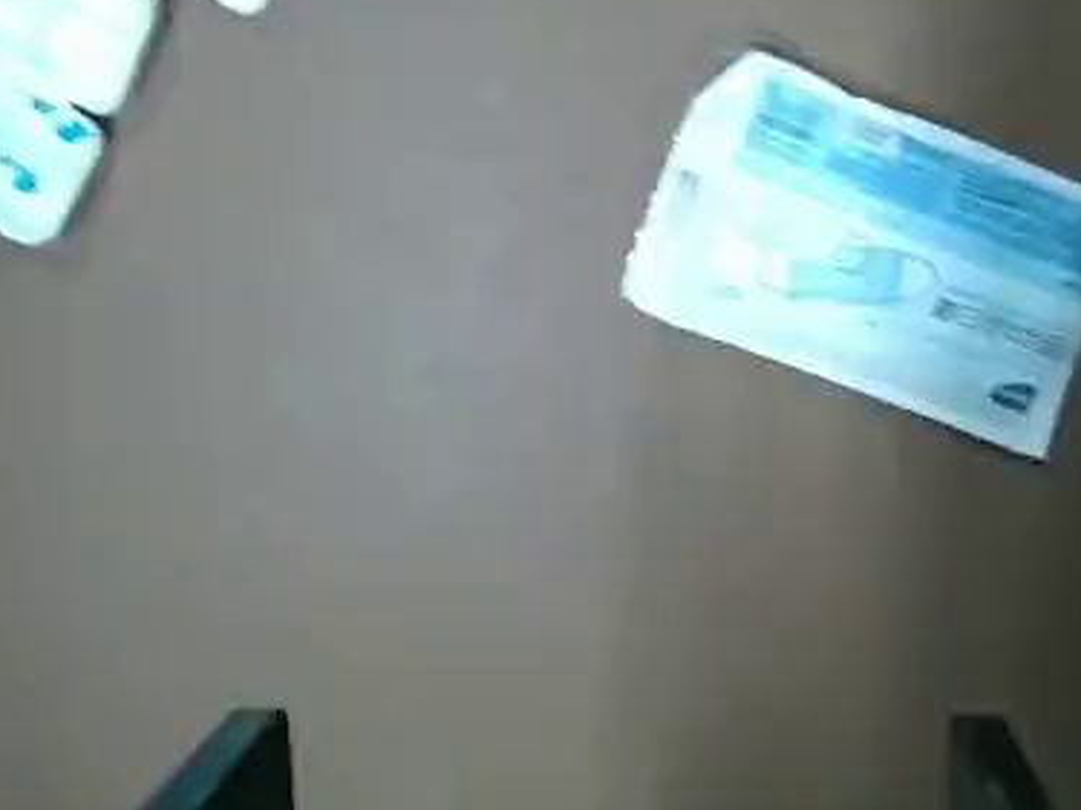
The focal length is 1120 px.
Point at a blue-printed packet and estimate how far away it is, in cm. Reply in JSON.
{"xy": [831, 234], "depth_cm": 57.0}
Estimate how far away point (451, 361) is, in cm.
61.2
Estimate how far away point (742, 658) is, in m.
0.657
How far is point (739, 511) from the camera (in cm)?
63.1
